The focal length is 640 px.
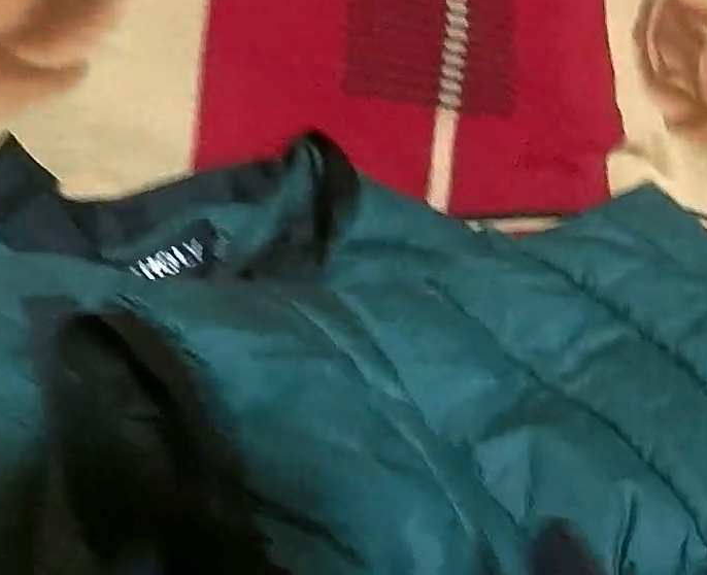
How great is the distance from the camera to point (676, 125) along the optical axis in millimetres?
427

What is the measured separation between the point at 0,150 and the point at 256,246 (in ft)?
0.412

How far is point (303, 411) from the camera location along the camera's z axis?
0.153m

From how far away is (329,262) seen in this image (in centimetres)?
29.2

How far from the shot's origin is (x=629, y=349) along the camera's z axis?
8.11 inches

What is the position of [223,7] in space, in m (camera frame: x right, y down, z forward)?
(-0.063, -0.140, 0.290)

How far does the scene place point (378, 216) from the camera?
12.39 inches

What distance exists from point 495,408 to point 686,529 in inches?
2.72

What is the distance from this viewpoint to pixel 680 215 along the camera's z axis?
26.7cm

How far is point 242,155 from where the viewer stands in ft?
1.002

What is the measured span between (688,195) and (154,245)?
0.375 metres

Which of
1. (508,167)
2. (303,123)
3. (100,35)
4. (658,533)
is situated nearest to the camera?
(658,533)

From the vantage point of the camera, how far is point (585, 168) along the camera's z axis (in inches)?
15.63

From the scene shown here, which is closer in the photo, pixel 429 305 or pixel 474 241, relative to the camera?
pixel 429 305

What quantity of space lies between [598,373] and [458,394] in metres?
0.051

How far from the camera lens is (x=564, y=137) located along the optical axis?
387mm

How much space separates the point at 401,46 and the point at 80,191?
184 mm

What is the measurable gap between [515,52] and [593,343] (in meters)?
0.228

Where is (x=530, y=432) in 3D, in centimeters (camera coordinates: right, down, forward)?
(5.1, 4.1, 17.4)

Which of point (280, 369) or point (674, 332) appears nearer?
point (280, 369)

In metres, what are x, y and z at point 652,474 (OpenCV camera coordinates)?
(0.088, 0.053, 0.166)

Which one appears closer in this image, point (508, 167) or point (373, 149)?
point (373, 149)

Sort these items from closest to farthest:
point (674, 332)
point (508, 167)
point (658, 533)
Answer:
point (658, 533) → point (674, 332) → point (508, 167)
